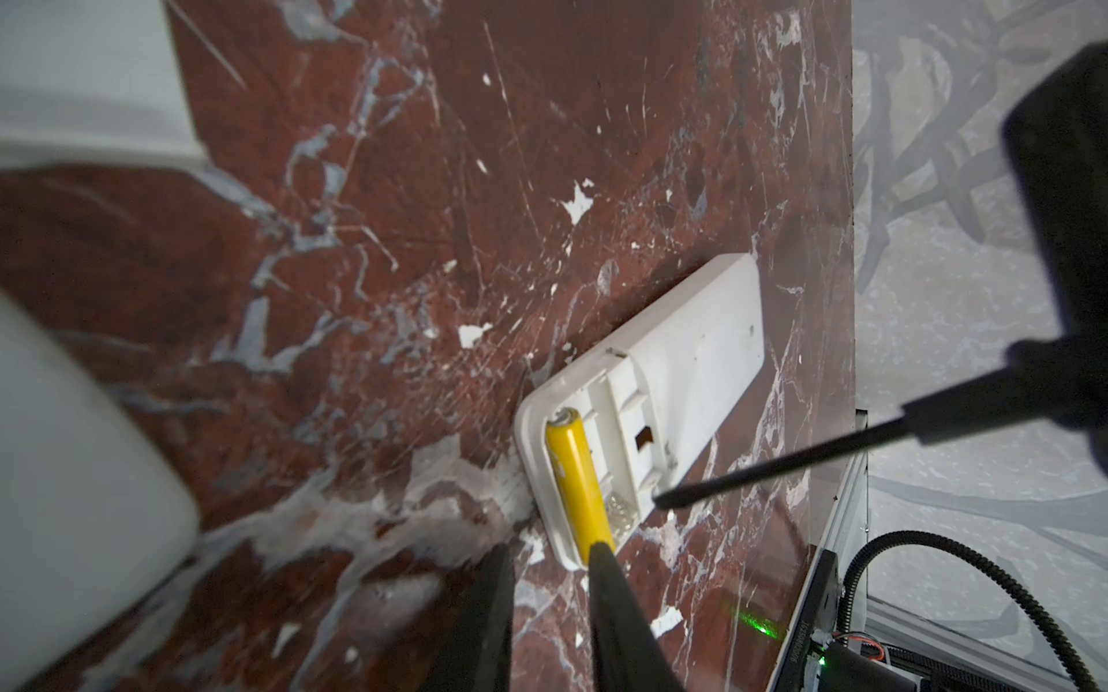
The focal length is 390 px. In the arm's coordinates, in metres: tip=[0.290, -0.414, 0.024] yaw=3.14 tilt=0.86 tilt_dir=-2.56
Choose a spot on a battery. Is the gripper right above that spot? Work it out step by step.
Battery: pixel (577, 473)
Spot straight below the gripper: (516, 549)
Offset right in the picture ≈ 0.004 m
Offset up in the picture ≈ 0.022 m
Picture right, in the arm's axes = (cos(yaw), sin(yaw)) = (cos(3.14), sin(3.14)) = (-1.000, 0.002)
Picture up, in the arm's axes = (-sin(yaw), cos(yaw)) = (-0.002, -1.000)
Move = offset right × picture right + offset up × picture up = 0.004 × (-1.000, 0.002) + 0.022 × (-0.002, -1.000) = (-0.004, -0.022) m
Goal = tip + move = (0.290, -0.414) + (-0.004, -0.022) = (0.286, -0.436) m
Distance to move = √((-0.004)² + (-0.022)²) = 0.022 m
Lined up (within 0.02 m)? 0.022 ≥ 0.02, so no
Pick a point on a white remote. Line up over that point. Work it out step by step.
White remote: pixel (702, 342)
Spot straight below the gripper: (516, 549)
Offset right in the picture ≈ 0.063 m
Offset up in the picture ≈ 0.050 m
Picture right, in the arm's axes = (cos(yaw), sin(yaw)) = (cos(3.14), sin(3.14)) = (-1.000, 0.002)
Picture up, in the arm's axes = (-sin(yaw), cos(yaw)) = (-0.002, -1.000)
Move = offset right × picture right + offset up × picture up = 0.063 × (-1.000, 0.002) + 0.050 × (-0.002, -1.000) = (-0.063, -0.050) m
Goal = tip + move = (0.290, -0.414) + (-0.063, -0.050) = (0.227, -0.464) m
Distance to move = √((-0.063)² + (-0.050)²) = 0.080 m
Lined up before the move (within 0.02 m)? 0.080 ≥ 0.02, so no
